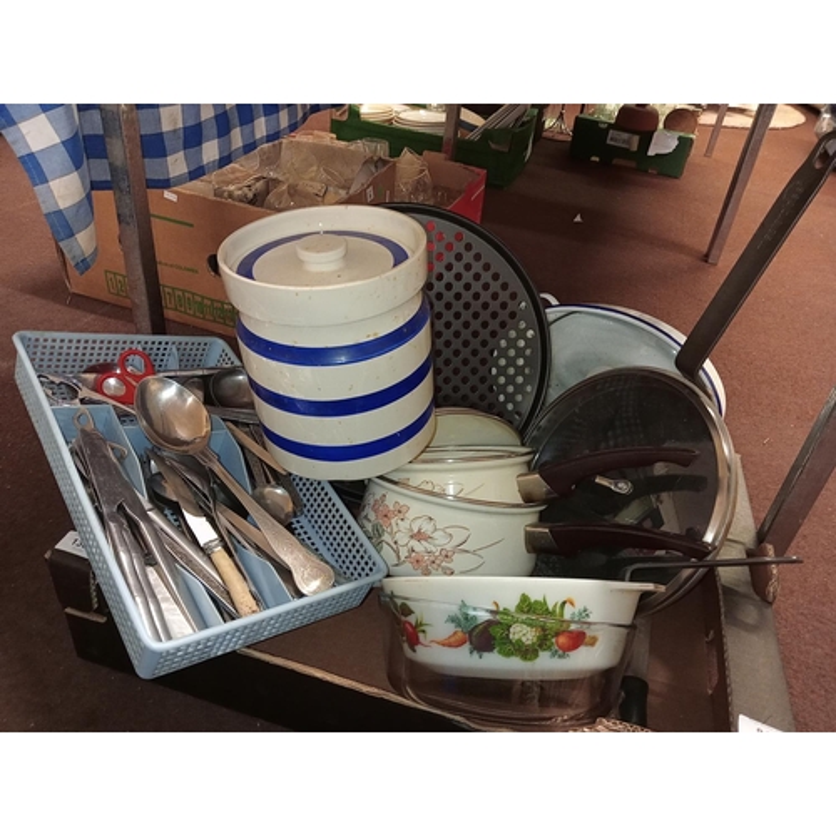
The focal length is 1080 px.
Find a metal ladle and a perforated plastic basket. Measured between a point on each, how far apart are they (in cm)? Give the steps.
Metal ladle: at (193, 440), depth ≈ 91.5 cm
Perforated plastic basket: at (308, 525), depth ≈ 95.9 cm
Gap across the image ≈ 12.1 cm
Depth gap = 95.9 - 91.5 = 4.4 cm
Distance = sqrt(gap across the image^2 + depth gap^2) = sqrt(12.1^2 + 4.4^2) = 12.9 cm
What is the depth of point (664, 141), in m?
2.431
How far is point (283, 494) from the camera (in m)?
0.933
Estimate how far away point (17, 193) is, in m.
2.038
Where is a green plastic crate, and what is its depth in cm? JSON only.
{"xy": [470, 152], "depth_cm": 227.7}
